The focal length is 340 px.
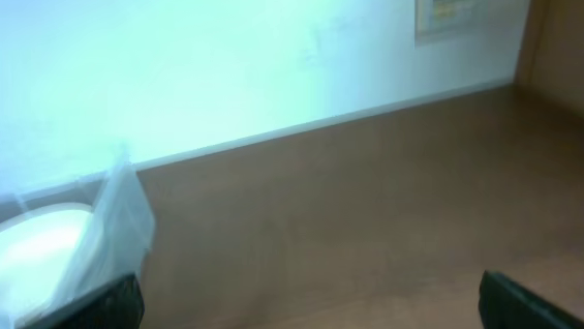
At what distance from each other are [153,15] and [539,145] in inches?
25.93

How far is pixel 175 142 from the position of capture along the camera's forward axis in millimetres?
689

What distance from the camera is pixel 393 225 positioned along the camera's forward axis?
0.44 meters

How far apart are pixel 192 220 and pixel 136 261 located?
10.2 cm

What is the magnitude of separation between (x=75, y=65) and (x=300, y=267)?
0.51m

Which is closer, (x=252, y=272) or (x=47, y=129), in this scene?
(x=252, y=272)

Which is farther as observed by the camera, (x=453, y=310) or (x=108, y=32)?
(x=108, y=32)

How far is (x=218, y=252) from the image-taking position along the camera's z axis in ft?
1.51

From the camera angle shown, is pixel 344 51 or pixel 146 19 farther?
pixel 344 51

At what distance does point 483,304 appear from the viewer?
90 mm

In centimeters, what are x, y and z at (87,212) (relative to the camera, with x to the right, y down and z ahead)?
(-27.7, 6.5, 46.0)

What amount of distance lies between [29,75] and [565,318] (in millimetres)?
744

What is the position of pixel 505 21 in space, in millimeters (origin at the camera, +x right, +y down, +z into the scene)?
(419, -280, 640)

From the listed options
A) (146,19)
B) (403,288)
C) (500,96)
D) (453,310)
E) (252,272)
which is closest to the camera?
(453,310)

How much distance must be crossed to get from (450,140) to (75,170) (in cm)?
72.7

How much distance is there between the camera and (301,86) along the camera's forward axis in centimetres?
65.9

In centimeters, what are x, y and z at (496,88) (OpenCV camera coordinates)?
(43.6, -16.2, 69.8)

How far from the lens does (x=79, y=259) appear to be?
0.31 m

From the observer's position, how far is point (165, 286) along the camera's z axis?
0.43m

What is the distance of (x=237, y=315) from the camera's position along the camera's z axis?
37.6 cm

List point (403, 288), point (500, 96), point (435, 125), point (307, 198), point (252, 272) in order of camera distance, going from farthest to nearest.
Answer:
point (500, 96)
point (435, 125)
point (307, 198)
point (252, 272)
point (403, 288)

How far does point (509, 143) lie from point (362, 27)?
0.32 m

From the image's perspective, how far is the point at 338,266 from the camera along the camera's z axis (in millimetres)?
404
